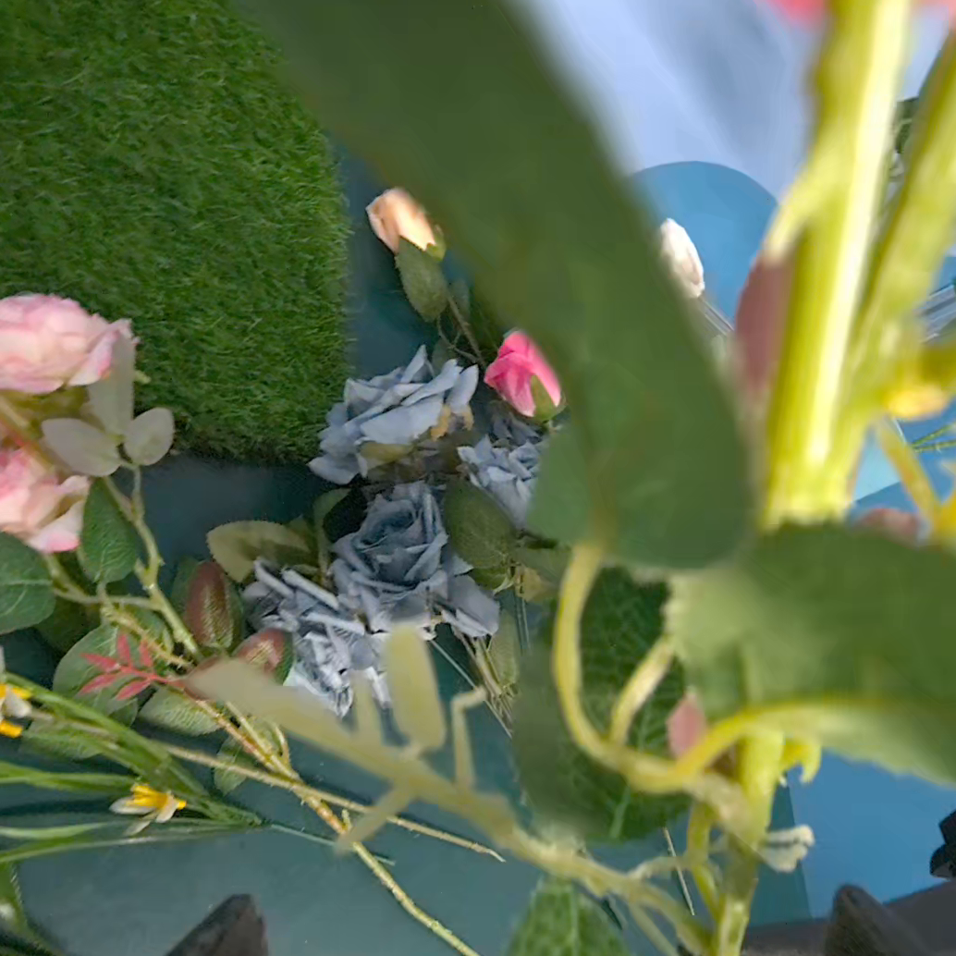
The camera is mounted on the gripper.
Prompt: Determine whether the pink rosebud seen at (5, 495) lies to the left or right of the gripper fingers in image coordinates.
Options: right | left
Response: left

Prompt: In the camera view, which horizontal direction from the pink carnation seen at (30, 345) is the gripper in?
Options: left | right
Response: right

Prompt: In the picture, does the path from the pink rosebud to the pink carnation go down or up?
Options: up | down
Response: up

